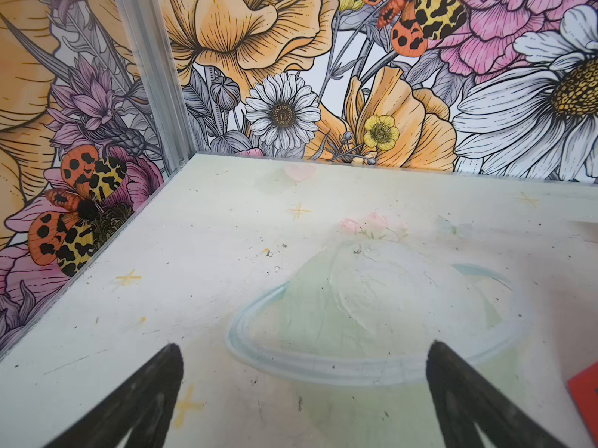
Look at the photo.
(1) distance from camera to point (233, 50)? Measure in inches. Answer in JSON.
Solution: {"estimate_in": 14.8}
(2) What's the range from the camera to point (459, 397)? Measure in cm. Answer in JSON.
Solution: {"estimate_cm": 7.8}
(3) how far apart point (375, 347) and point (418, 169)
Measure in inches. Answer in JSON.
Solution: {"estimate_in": 13.4}
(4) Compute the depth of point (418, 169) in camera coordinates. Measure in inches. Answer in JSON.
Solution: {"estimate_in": 17.6}
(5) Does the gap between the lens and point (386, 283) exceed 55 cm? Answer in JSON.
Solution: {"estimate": false}
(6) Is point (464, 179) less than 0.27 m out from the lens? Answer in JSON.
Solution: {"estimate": false}
